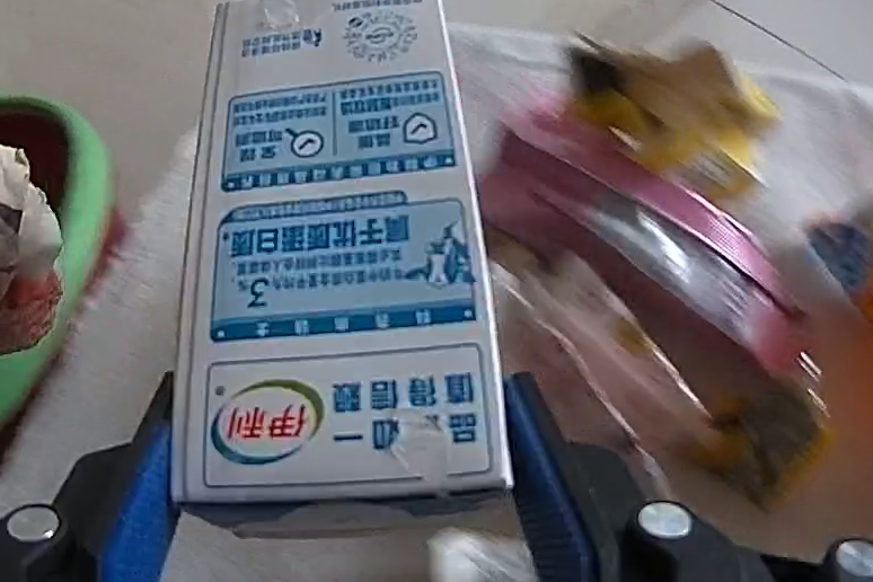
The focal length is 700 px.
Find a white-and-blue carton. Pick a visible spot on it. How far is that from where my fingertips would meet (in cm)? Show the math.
Where the fingertips would meet: pixel (354, 407), depth ≈ 12.9 cm
White-and-blue carton: pixel (338, 389), depth ≈ 10.0 cm
Forward = object depth - fingertip depth = 10.0 - 12.9 = -2.9 cm
Right of the fingertips ≈ -0.3 cm
Down from the fingertips ≈ -1.1 cm
Total distance = √(forward² + right² + down²) = √((-2.9)² + (-0.3)² + (-1.1)²) = 3.1 cm
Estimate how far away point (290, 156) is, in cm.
12.3
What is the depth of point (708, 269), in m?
0.224
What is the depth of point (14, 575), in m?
0.066
